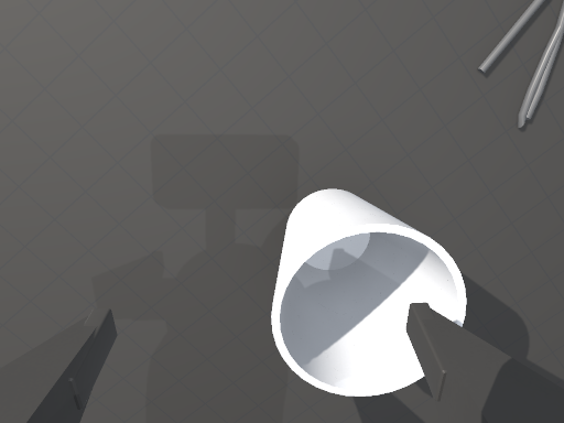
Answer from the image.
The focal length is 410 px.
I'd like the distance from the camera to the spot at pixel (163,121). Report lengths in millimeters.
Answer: 207
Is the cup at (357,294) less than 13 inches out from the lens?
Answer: Yep
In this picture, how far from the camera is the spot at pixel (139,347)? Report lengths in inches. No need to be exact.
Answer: 10
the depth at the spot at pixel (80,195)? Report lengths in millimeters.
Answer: 217
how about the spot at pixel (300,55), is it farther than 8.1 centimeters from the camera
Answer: Yep
